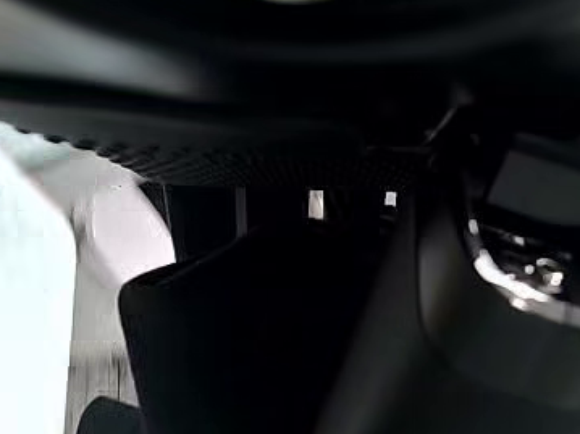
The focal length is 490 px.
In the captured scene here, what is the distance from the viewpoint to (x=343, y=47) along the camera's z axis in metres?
0.051

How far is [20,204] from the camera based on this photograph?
40.0 centimetres

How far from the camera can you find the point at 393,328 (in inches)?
2.30

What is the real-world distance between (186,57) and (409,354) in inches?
1.59

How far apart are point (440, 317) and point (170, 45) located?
1.56 inches

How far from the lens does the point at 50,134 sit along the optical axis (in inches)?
2.60

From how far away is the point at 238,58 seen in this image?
53 millimetres

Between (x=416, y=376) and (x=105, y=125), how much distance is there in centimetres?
4.8

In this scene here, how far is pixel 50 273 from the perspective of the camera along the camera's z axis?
0.372m

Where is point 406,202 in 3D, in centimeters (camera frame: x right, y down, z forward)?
(1.5, -0.2, 6.4)

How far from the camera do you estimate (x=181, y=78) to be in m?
0.055

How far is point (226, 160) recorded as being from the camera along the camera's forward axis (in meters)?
0.070

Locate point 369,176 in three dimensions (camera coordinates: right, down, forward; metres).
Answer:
(0.011, -0.006, 0.071)

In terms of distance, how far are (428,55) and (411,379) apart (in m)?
0.036

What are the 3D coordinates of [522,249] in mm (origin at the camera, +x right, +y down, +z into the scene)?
(27, 4, 55)

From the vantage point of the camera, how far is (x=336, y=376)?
2.87 inches
